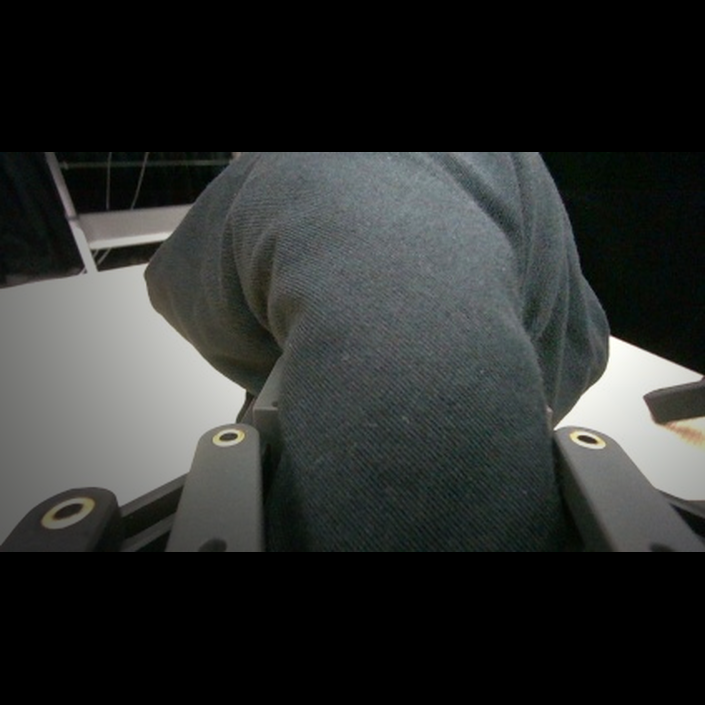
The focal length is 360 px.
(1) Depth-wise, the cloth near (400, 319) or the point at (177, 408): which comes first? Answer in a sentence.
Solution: That would be the cloth near (400, 319).
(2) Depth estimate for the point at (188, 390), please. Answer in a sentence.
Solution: The depth is 23.8 centimetres.
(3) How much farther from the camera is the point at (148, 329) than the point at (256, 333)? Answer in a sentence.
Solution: The gap is 19.4 centimetres.
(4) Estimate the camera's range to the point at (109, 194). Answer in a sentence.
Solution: That's 171.2 centimetres.
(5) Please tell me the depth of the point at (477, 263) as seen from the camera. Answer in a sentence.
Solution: I'd estimate 6.9 centimetres.
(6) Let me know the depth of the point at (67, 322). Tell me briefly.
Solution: 29.5 centimetres, roughly.
